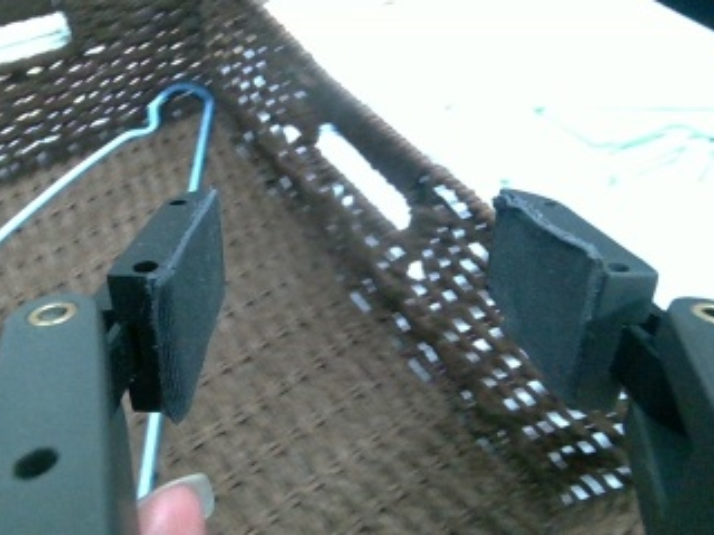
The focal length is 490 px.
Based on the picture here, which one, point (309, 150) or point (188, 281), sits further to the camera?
point (309, 150)

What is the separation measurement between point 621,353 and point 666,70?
53.1 cm

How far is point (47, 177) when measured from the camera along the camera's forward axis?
12.32 inches

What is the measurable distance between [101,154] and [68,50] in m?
0.069

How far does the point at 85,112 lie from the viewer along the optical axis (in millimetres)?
325

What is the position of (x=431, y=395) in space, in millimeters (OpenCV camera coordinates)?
(40, 69, 264)

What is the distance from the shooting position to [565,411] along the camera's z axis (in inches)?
7.87

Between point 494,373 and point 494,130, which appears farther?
point 494,130

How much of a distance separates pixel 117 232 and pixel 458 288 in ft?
0.695

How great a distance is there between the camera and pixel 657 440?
7.5cm

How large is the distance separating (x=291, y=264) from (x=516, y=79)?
299mm

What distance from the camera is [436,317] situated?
0.790 ft

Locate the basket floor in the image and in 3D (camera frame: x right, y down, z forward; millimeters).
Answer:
[322, 424], at (-18, 80, 246)

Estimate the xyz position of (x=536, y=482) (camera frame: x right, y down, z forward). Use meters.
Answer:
(0.086, 0.104, 0.239)

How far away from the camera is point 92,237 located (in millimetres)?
291

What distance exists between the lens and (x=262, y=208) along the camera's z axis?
32.2cm

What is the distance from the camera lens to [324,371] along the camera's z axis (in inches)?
10.37

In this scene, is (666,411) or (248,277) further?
(248,277)
